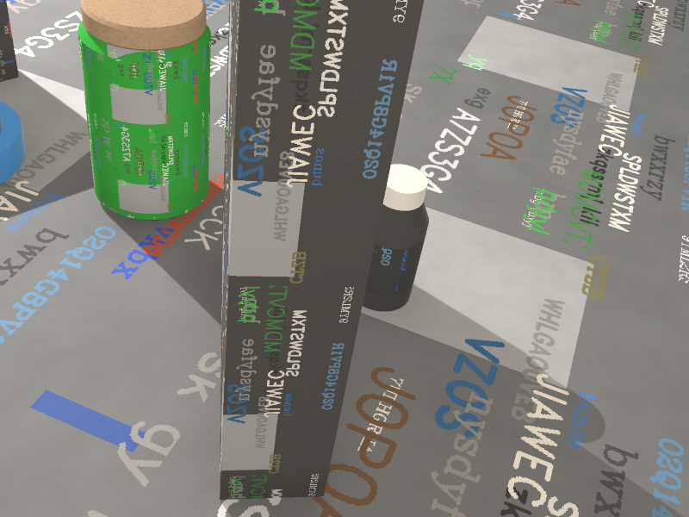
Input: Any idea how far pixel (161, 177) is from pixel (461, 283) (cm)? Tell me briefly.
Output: Roughly 21.9 centimeters in a straight line.
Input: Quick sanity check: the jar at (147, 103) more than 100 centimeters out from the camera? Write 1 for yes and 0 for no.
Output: 0
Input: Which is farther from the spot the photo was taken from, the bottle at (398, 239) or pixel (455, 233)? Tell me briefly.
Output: My answer is pixel (455, 233).
